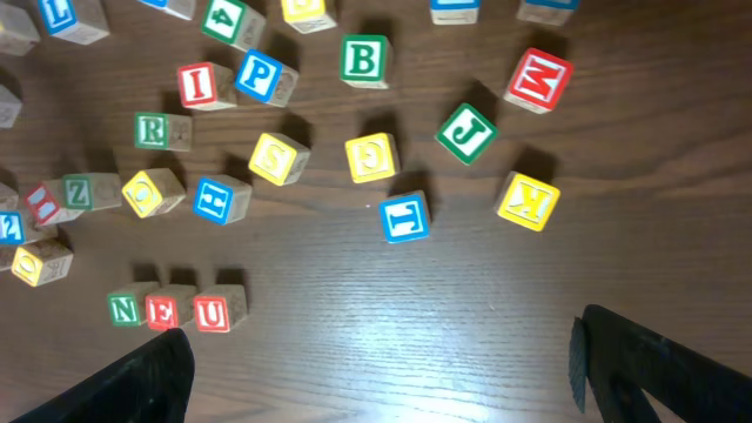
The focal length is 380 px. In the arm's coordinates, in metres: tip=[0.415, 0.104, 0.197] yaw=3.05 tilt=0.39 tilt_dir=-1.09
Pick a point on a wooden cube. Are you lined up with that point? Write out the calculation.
Wooden cube: at (42, 259)
Spot straight below the gripper: (427, 234)
Offset right in the picture ≈ -0.350 m
Offset up in the picture ≈ -0.039 m
Picture right, in the arm's axes = (cos(yaw), sin(yaw)) = (cos(3.05), sin(3.05)) = (-0.996, 0.091)
Picture up, in the arm's axes = (-sin(yaw), cos(yaw)) = (-0.091, -0.996)
Move = offset right × picture right + offset up × picture up = -0.350 × (-0.996, 0.091) + (-0.039) × (-0.091, -0.996) = (0.352, 0.007) m
Goal = tip + move = (0.415, 0.104) + (0.352, 0.007) = (0.767, 0.111) m
Distance to move = √(0.352² + 0.007²) = 0.352 m
Lined up (within 0.02 m)? 0.352 ≥ 0.02, so no
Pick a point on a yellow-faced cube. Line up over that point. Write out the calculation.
Yellow-faced cube: at (371, 150)
Spot straight below the gripper: (427, 234)
Offset right in the picture ≈ -0.038 m
Offset up in the picture ≈ 0.058 m
Picture right, in the arm's axes = (cos(yaw), sin(yaw)) = (cos(3.05), sin(3.05)) = (-0.996, 0.091)
Picture up, in the arm's axes = (-sin(yaw), cos(yaw)) = (-0.091, -0.996)
Move = offset right × picture right + offset up × picture up = -0.038 × (-0.996, 0.091) + 0.058 × (-0.091, -0.996) = (0.033, -0.061) m
Goal = tip + move = (0.415, 0.104) + (0.033, -0.061) = (0.448, 0.043) m
Distance to move = √(0.033² + (-0.061)²) = 0.069 m
Lined up before moving (within 0.02 m)? 0.069 ≥ 0.02, so no
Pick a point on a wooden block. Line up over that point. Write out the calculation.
Wooden block: at (153, 192)
Spot straight below the gripper: (427, 234)
Offset right in the picture ≈ -0.220 m
Offset up in the picture ≈ 0.026 m
Picture right, in the arm's axes = (cos(yaw), sin(yaw)) = (cos(3.05), sin(3.05)) = (-0.996, 0.091)
Picture up, in the arm's axes = (-sin(yaw), cos(yaw)) = (-0.091, -0.996)
Move = offset right × picture right + offset up × picture up = -0.220 × (-0.996, 0.091) + 0.026 × (-0.091, -0.996) = (0.217, -0.046) m
Goal = tip + move = (0.415, 0.104) + (0.217, -0.046) = (0.632, 0.058) m
Distance to move = √(0.217² + (-0.046)²) = 0.222 m
Lined up before moving (within 0.02 m)? 0.222 ≥ 0.02, so no
